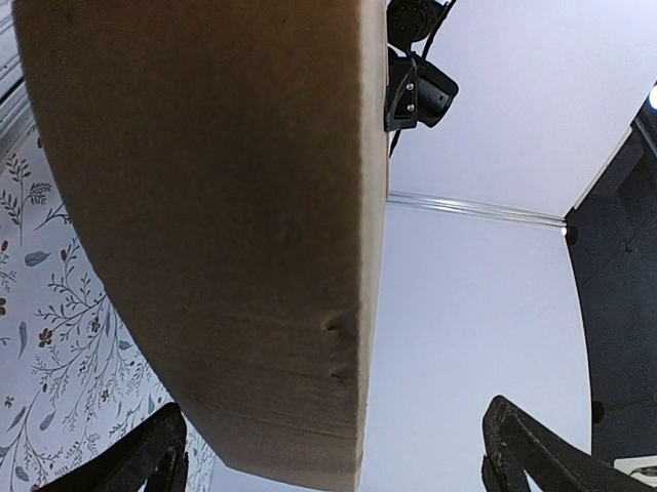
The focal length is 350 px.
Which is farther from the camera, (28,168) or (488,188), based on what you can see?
(488,188)

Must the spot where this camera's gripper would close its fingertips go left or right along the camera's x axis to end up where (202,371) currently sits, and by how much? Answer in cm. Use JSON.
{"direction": "left", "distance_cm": 3.3}

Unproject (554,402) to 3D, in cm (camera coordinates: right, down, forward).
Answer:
(58.6, 41.3, 71.8)

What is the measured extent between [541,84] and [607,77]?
172 millimetres

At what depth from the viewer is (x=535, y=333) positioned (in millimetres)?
826

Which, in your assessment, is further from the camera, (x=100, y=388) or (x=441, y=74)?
(x=441, y=74)

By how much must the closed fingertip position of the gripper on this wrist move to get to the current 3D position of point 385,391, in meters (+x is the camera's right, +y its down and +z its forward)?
(0.128, 0.291, 0.670)

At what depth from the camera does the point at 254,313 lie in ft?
0.204

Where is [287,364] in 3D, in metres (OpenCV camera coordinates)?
(-0.009, 0.025, 0.070)

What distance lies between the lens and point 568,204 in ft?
3.108

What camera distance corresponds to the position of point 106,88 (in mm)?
41

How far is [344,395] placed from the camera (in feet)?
0.242

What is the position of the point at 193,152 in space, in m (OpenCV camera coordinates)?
(-0.019, -0.013, 0.045)

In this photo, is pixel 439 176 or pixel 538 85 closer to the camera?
pixel 538 85

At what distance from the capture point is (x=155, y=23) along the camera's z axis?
35mm

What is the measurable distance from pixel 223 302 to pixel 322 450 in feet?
0.215

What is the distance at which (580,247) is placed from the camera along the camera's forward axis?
2.731 m

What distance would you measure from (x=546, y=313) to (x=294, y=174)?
3.414 feet

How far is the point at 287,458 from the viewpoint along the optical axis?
0.107 m

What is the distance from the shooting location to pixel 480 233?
996 mm

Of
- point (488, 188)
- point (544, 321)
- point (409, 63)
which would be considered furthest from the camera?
point (488, 188)

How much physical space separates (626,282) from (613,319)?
325 mm

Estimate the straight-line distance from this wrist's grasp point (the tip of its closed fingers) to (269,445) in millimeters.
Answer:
26

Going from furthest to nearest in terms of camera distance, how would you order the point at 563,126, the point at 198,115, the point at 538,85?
the point at 563,126
the point at 538,85
the point at 198,115

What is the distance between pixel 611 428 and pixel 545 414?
2271 millimetres

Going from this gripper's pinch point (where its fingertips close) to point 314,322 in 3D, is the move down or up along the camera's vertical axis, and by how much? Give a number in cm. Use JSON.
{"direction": "up", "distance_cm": 3.9}

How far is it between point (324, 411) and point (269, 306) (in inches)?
1.46
